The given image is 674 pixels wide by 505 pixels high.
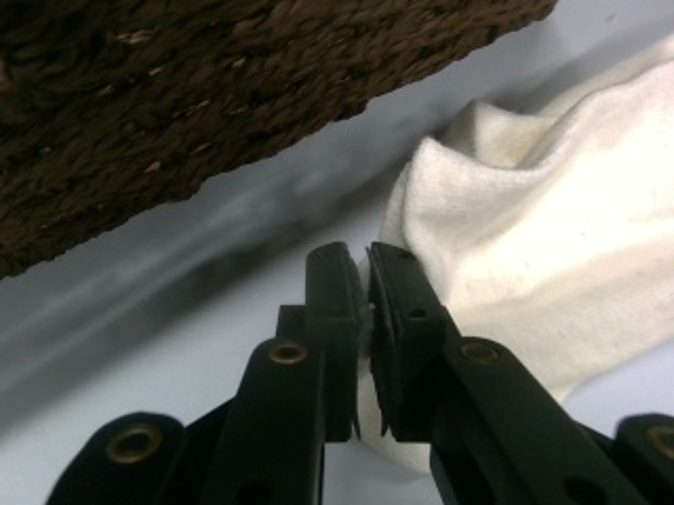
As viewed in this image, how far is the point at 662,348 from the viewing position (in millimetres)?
132

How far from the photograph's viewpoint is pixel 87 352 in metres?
0.11

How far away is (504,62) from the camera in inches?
5.92

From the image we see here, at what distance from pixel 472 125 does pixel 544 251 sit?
3.6 cm

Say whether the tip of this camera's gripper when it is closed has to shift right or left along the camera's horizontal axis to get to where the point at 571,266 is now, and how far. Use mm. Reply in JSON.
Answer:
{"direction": "right", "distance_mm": 48}

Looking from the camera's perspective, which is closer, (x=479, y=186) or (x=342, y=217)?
(x=479, y=186)

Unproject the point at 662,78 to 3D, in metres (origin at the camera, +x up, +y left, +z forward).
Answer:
(0.043, -0.079, 0.115)

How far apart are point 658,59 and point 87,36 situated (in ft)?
0.44

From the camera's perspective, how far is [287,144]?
12.3 centimetres

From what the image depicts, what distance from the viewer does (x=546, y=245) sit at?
0.10 meters

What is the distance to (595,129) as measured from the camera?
105 millimetres

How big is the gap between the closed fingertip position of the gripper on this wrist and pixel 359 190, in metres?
0.03

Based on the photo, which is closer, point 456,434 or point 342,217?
point 456,434

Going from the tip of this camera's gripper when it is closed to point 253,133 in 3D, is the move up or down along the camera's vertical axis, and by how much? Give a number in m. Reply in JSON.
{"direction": "up", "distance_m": 0.037}

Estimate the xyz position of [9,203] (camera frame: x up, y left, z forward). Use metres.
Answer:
(0.010, 0.066, 0.088)

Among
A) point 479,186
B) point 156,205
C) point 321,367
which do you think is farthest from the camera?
point 156,205

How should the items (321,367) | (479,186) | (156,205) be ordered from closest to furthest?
1. (321,367)
2. (479,186)
3. (156,205)

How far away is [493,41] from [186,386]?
137mm

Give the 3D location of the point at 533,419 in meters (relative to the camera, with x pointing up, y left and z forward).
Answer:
(-0.021, -0.024, 0.057)

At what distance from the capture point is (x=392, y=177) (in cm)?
13.5

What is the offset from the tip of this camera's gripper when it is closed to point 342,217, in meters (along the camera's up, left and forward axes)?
(0.017, 0.003, 0.016)

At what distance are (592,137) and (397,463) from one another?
8.7cm

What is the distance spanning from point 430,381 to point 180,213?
0.08m

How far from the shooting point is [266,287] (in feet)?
0.40

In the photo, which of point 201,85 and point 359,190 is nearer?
point 201,85

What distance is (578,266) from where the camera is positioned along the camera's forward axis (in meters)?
0.10

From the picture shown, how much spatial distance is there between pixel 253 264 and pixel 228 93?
44 mm
